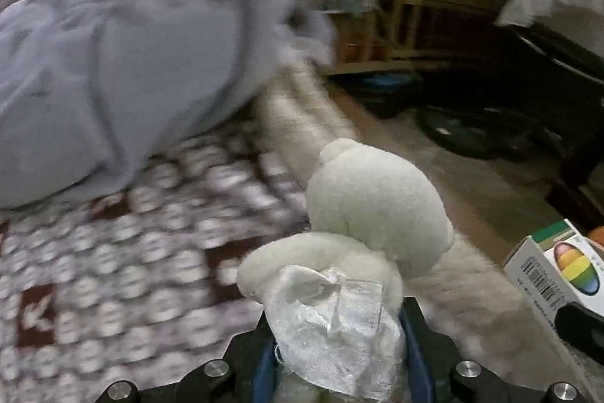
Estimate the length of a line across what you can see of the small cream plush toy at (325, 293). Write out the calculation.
True size ≈ 5.3 cm
Edges: (241, 264), (397, 319)
Apparent size = √((397 - 241)² + (319 - 264)²) = 165 px
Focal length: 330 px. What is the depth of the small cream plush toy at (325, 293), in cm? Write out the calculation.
Depth = focal length · true size / apparent size = 330 · 5.3 / 165 = 10.6 cm
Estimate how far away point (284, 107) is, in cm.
26.5
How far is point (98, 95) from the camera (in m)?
0.216
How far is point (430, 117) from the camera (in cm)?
118.2
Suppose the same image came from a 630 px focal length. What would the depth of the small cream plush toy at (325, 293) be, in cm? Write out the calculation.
Depth = focal length · true size / apparent size = 630 · 5.3 / 165 = 20.2 cm
